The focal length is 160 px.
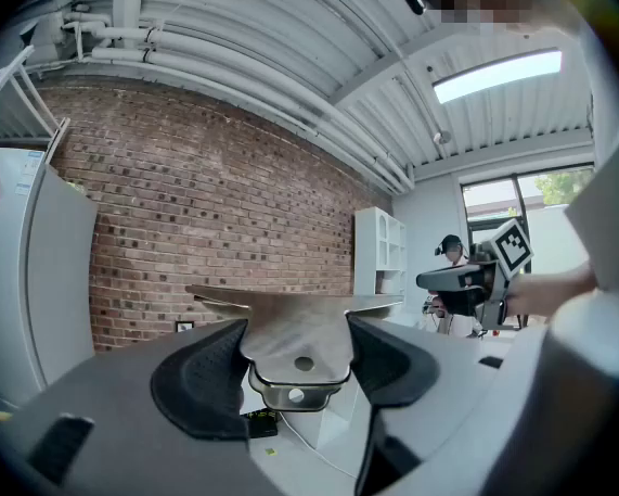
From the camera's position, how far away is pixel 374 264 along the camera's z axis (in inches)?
62.54

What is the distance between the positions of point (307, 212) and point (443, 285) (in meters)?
1.286

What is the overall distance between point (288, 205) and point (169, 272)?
0.978 metres

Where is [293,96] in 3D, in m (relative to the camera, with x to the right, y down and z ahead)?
(-0.122, -1.304, 1.088)

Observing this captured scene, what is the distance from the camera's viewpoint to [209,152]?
35.26 inches

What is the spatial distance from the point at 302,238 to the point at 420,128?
2051 mm

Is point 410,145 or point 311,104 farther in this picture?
point 410,145

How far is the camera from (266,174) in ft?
3.859

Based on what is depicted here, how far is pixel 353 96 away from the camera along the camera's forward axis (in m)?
1.065

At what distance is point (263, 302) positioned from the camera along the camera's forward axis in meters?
0.093

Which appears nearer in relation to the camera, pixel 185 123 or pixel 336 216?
pixel 185 123

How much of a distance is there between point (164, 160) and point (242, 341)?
47.56 inches

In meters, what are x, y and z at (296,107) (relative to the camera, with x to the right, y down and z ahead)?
(-0.090, -1.121, 1.062)

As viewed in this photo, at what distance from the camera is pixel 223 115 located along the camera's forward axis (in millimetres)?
939

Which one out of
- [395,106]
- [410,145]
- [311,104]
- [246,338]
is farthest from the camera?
[410,145]

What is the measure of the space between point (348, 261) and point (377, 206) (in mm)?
1144

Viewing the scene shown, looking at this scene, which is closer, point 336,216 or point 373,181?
point 336,216

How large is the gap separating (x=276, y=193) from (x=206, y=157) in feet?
1.896

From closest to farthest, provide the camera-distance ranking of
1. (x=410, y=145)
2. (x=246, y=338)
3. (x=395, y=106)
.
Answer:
(x=246, y=338) < (x=395, y=106) < (x=410, y=145)

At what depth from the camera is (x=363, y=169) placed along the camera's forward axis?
6.759ft

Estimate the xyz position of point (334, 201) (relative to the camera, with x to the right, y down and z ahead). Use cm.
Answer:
(26.7, -49.4, 168.9)

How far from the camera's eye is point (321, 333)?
81 millimetres

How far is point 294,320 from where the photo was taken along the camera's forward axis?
3.38 inches
